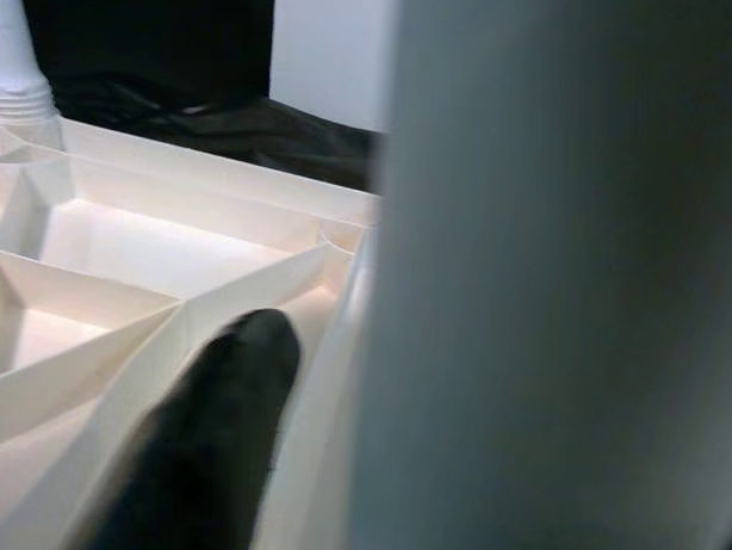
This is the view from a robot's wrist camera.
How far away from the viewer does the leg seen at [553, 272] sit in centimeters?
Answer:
~11.4 cm.
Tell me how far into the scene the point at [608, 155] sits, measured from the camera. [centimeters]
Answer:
~10.5 cm.
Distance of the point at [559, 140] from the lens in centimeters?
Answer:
~11.1 cm.
